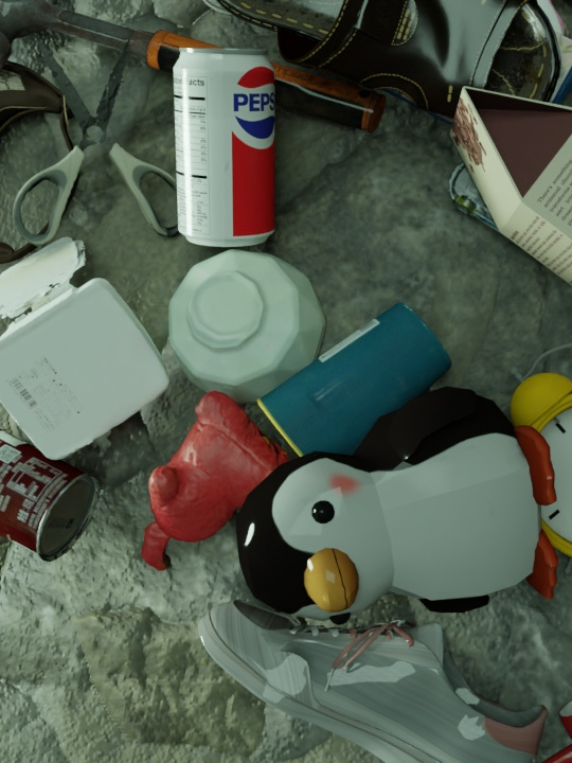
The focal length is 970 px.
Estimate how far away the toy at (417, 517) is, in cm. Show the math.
Edges: (242, 503), (553, 503)
Real span ≈ 19.5 cm
Apparent span = 553 − 242 = 311 px
Distance from the camera = focal length × real span / apparent span = 970 × 19.5 / 311 = 60.8 cm
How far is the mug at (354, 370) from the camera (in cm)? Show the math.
Edges: (284, 441), (436, 335)
Real span ≈ 12.8 cm
Apparent span = √((436 − 284)² + (441 − 335)²) = 185 px
Distance from the camera = focal length × real span / apparent span = 970 × 12.8 / 185 = 67.1 cm
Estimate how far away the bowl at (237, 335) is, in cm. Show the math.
Edges: (168, 325), (324, 325)
Real span ≈ 11.3 cm
Apparent span = 324 − 168 = 156 px
Distance from the camera = focal length × real span / apparent span = 970 × 11.3 / 156 = 70.3 cm
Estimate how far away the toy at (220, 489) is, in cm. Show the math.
Edges: (262, 432), (141, 557)
Real span ≈ 12.0 cm
Apparent span = √((262 − 141)² + (557 − 432)²) = 174 px
Distance from the camera = focal length × real span / apparent span = 970 × 12.0 / 174 = 66.9 cm
